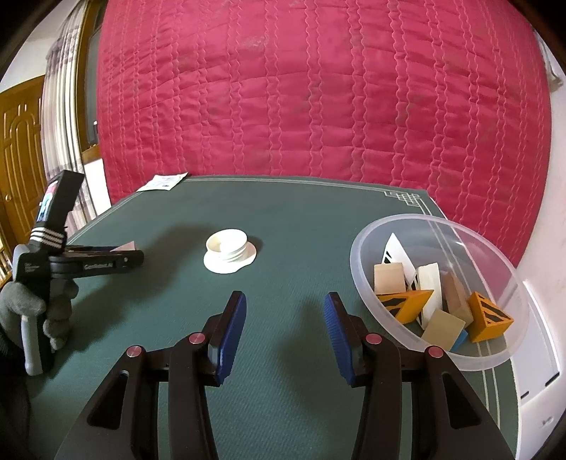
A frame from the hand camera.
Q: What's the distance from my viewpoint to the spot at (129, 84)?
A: Roughly 48.1cm from the viewpoint.
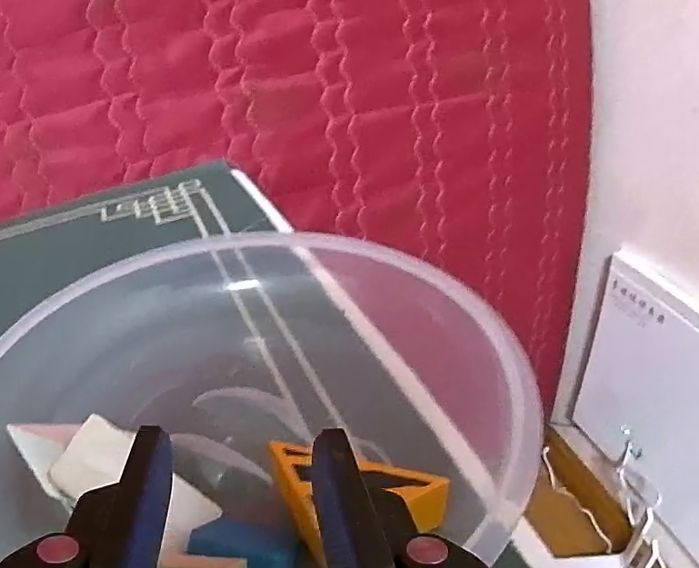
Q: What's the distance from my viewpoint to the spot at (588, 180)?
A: Roughly 74.0cm from the viewpoint.
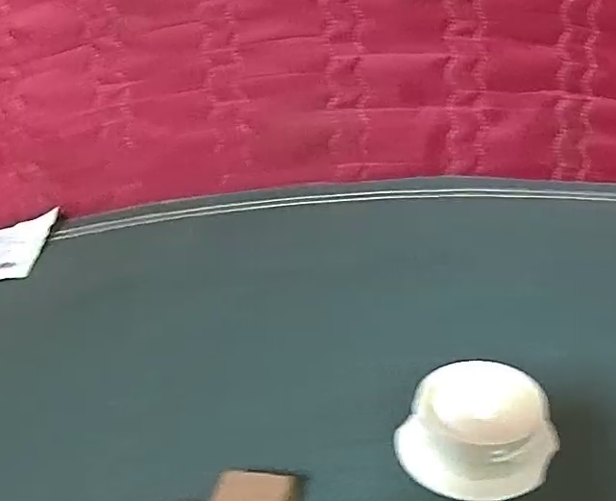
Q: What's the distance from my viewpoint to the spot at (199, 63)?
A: Roughly 48.5cm from the viewpoint.
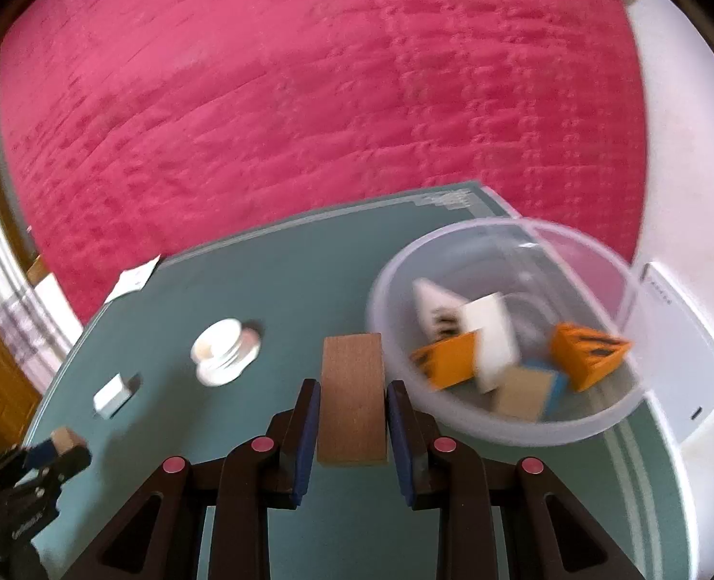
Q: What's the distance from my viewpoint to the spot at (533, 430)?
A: Roughly 10.9cm from the viewpoint.
